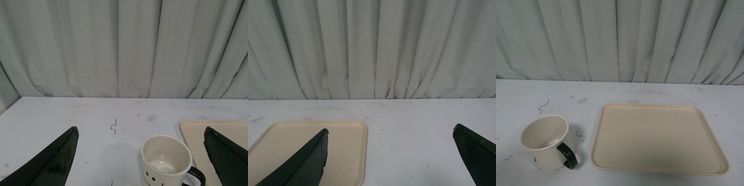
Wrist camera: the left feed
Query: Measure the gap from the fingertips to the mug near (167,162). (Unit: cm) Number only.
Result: 32.0
